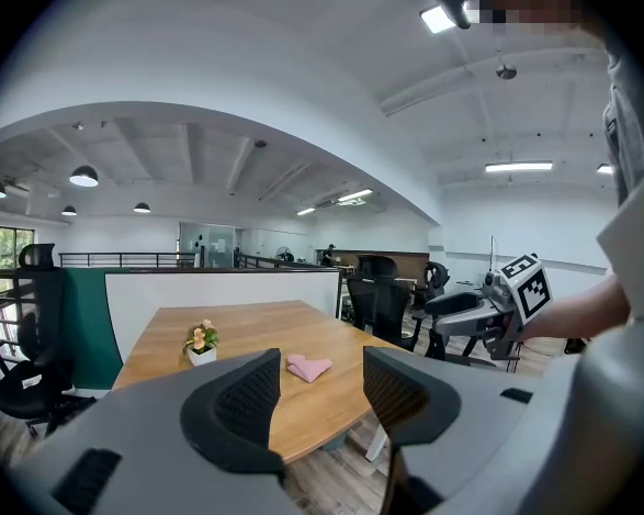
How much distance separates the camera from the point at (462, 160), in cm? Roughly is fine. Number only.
258
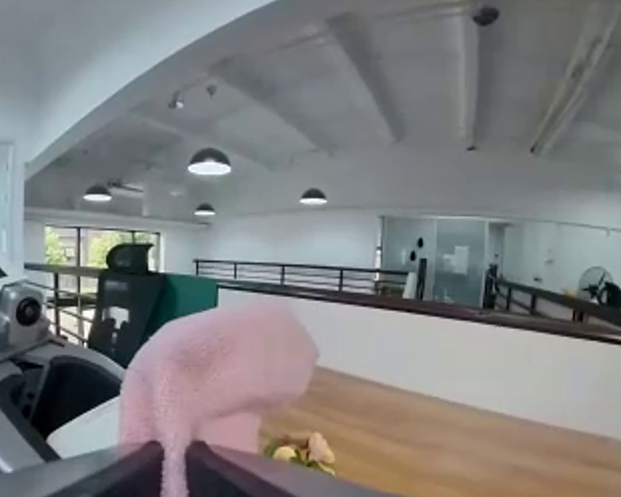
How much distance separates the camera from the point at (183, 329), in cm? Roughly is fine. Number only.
12
